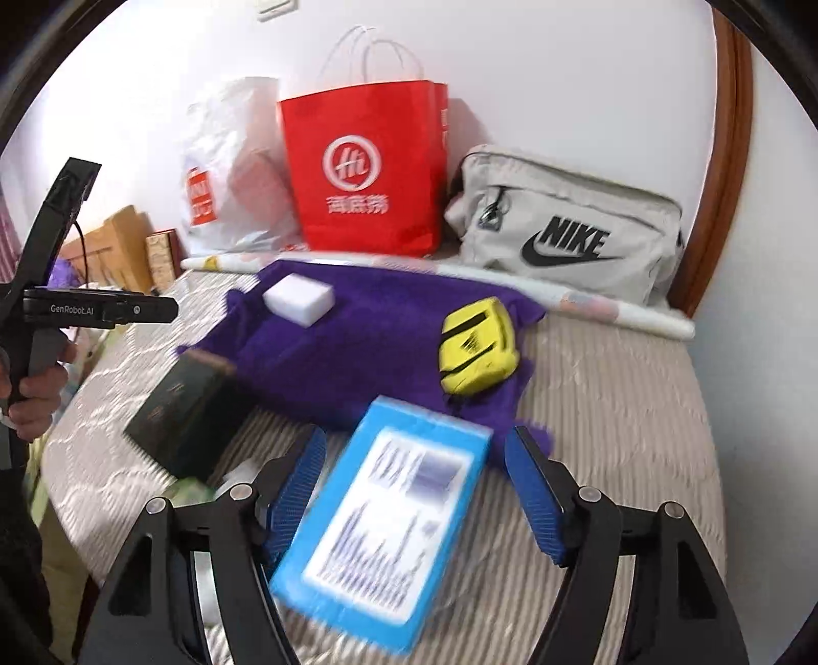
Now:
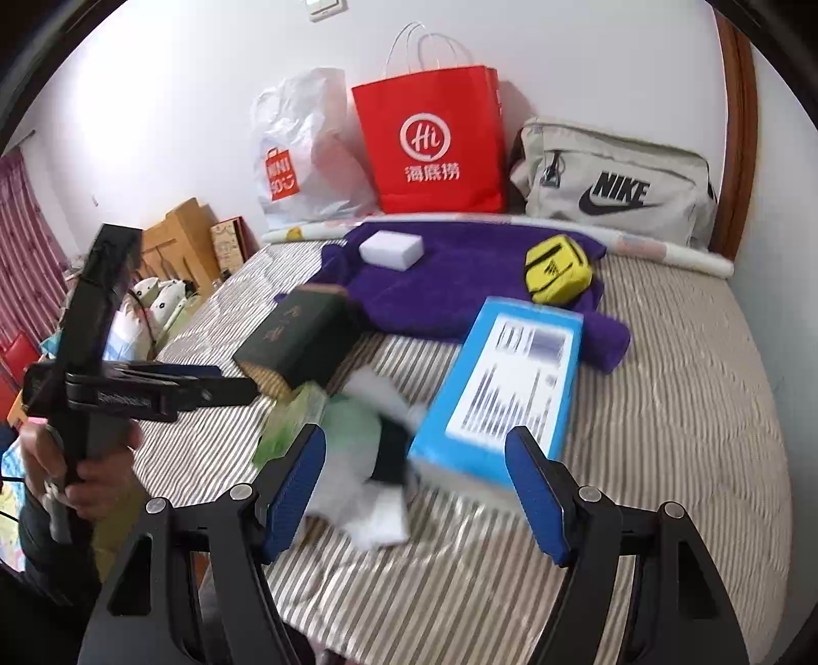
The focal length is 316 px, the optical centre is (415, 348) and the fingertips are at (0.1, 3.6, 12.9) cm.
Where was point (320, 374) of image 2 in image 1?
[204, 462]
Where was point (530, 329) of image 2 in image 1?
[418, 452]
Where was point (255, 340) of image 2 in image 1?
[141, 418]
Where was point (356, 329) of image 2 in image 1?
[247, 402]
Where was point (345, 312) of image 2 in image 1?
[230, 388]
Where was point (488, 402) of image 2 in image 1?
[351, 549]
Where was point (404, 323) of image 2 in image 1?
[296, 403]
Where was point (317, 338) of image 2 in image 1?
[200, 421]
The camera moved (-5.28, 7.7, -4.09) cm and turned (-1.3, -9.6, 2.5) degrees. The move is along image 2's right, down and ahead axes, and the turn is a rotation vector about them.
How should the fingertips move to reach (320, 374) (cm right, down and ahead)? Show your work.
Same point in image 1: (204, 462)
Lens distortion: too large to triangulate
Depth ≈ 29.8 cm
Right of the camera ≈ -9.3 cm
Down from the camera ≈ 2.5 cm
From the fingertips = (right, down, depth) - fingertips = (-9.3, 2.5, 29.8) - (0.1, 3.6, 12.9) = (-9.4, -1.1, 16.9) cm
Between the fingers? no
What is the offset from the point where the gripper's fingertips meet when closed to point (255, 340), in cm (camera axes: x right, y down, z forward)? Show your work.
Same point in image 1: (141, 418)
Lens distortion: too large to triangulate
Depth ≈ 28.3 cm
Right of the camera ≈ -15.8 cm
Down from the camera ≈ -0.7 cm
From the fingertips = (right, down, depth) - fingertips = (-15.8, -0.7, 28.3) - (0.1, 3.6, 12.9) = (-15.9, -4.3, 15.4) cm
Between the fingers? no
